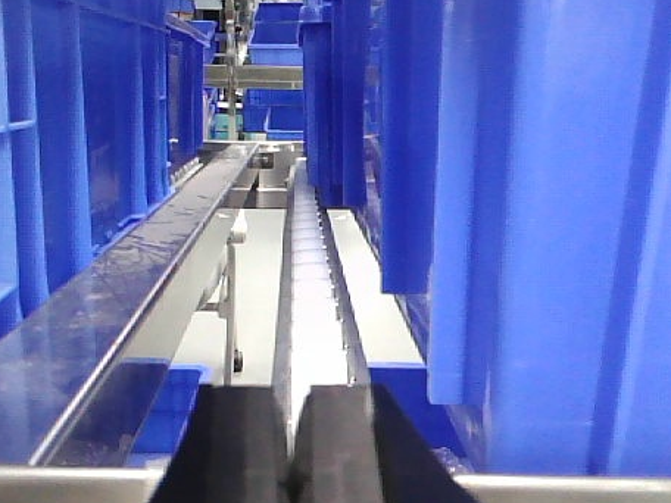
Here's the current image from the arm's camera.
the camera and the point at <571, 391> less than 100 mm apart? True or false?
false

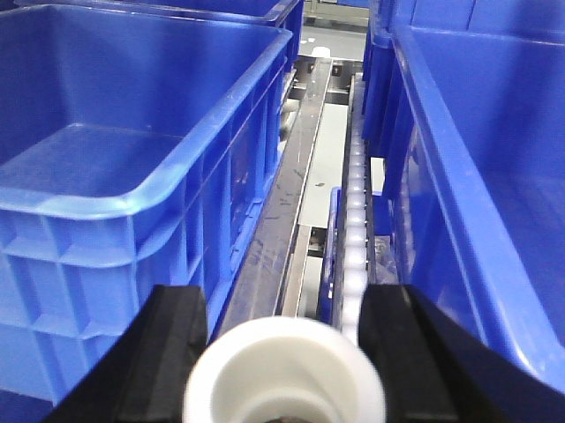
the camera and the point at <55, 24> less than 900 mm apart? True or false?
true

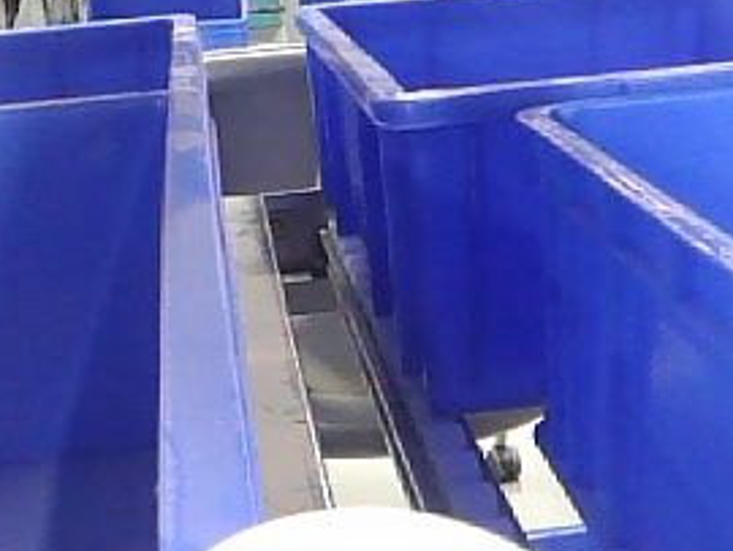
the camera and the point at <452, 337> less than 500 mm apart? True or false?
false

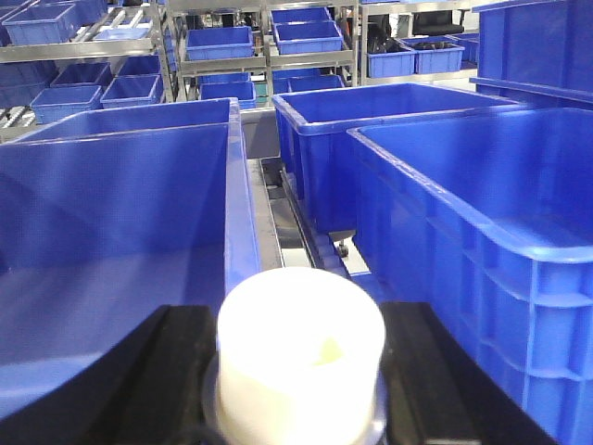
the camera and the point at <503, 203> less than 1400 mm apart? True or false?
true

